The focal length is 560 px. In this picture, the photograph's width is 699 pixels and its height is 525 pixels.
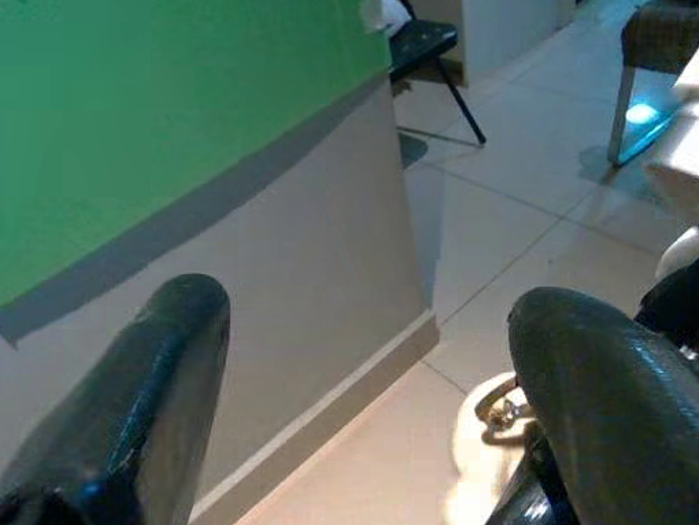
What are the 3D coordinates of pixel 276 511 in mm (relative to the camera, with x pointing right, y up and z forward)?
(-128, -436, 962)

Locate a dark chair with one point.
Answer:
(422, 37)

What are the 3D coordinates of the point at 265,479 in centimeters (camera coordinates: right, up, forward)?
(-14.4, -36.9, 93.9)

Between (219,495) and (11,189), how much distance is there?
0.609 meters

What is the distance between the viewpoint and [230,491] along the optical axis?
890mm

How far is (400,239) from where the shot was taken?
37.05 inches

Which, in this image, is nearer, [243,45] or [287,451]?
[243,45]

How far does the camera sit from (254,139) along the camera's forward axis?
0.622 m

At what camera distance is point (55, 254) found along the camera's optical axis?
509 mm

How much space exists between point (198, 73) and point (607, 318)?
20.78 inches

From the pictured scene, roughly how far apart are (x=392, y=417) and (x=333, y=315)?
0.277 metres

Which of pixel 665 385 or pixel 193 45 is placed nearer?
pixel 665 385

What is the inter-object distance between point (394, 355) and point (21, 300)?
68.5 cm

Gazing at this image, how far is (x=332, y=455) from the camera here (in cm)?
101.5

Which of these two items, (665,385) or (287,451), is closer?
(665,385)

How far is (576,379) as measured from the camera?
8.1 centimetres

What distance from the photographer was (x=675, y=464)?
0.062 meters

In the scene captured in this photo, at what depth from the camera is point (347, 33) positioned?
68.3 centimetres
